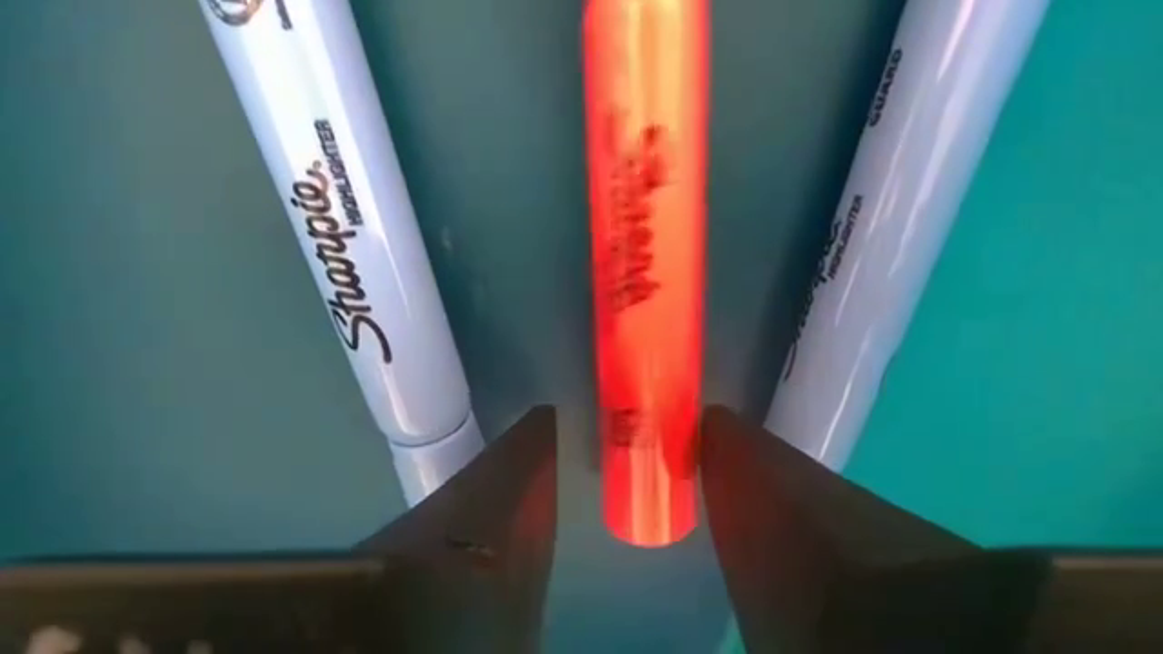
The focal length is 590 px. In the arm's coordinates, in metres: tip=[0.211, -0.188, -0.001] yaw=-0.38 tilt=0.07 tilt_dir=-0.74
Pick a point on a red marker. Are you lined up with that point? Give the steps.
Red marker: at (646, 257)
Where the gripper would land: (633, 430)
Offset right in the picture ≈ -0.001 m
Offset up in the picture ≈ 0.035 m
Picture right, in the arm's axes = (cos(yaw), sin(yaw)) = (cos(-0.38), sin(-0.38)) = (0.929, -0.371)
Picture up, in the arm's axes = (-sin(yaw), cos(yaw)) = (0.371, 0.929)
Move = offset right × picture right + offset up × picture up = -0.001 × (0.929, -0.371) + 0.035 × (0.371, 0.929) = (0.012, 0.033) m
Target = tip + move = (0.211, -0.188) + (0.012, 0.033) = (0.223, -0.155) m
Length of the move = √(0.012² + 0.033²) = 0.035 m
Lined up (within 0.02 m)? 0.035 ≥ 0.02, so no
